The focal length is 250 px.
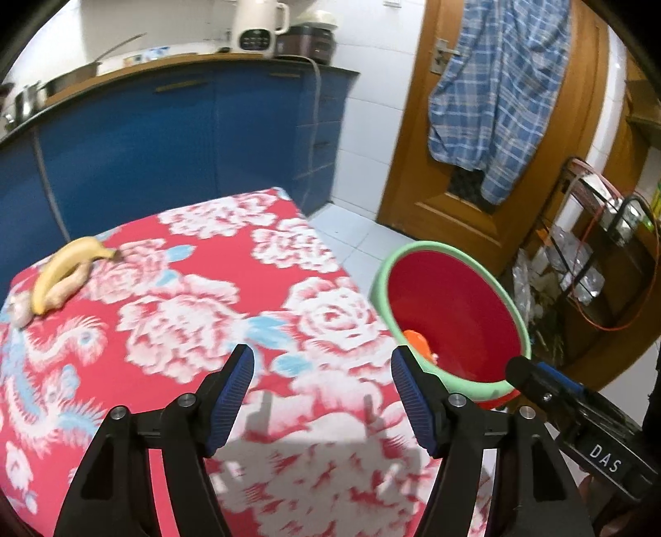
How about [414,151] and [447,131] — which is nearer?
[447,131]

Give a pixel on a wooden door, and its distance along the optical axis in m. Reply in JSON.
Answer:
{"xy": [510, 219], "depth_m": 0.948}

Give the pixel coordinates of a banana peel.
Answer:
[62, 269]

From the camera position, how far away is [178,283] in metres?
0.243

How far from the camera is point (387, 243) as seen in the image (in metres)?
1.272

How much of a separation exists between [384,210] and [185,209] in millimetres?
1134

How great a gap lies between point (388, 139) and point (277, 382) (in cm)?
122.8

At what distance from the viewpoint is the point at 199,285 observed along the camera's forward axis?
24.5 centimetres

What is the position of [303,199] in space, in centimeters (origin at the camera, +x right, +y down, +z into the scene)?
(-10.3, -40.0, 118.3)

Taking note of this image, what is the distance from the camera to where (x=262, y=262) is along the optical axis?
28.1 centimetres

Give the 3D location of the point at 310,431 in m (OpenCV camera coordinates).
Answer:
(-0.011, 0.109, 0.164)

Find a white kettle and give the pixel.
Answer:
[258,24]

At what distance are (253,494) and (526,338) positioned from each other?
1.217ft

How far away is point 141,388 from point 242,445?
99 millimetres

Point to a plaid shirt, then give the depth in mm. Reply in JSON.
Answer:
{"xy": [491, 98], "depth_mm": 623}

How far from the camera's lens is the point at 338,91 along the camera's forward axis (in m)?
0.925

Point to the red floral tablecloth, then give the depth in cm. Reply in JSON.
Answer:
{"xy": [198, 298], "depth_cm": 23.4}

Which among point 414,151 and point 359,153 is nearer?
point 414,151

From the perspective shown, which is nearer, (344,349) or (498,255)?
(344,349)

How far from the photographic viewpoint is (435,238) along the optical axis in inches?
48.85

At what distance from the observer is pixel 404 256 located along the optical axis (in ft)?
1.152

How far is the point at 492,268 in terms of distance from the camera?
1.142 m
